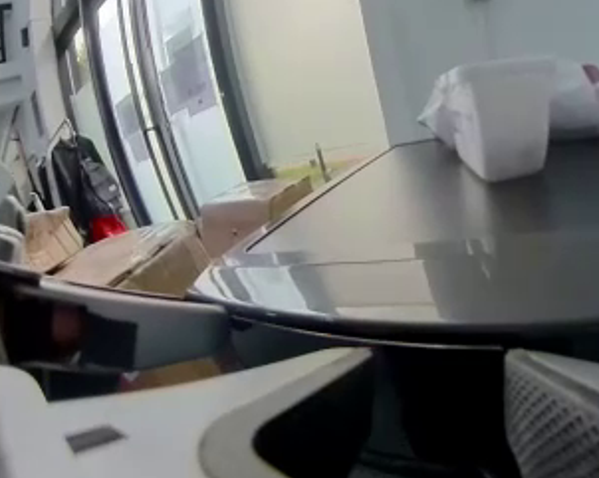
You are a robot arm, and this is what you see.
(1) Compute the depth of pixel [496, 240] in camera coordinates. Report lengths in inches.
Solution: 4.8 inches
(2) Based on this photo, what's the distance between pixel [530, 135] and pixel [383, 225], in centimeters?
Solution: 12.8 centimeters
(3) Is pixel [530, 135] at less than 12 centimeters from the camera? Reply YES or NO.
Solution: NO
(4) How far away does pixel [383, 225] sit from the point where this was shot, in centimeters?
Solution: 18.5 centimeters
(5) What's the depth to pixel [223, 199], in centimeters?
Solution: 148.7 centimeters
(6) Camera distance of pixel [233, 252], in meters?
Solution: 0.253 meters
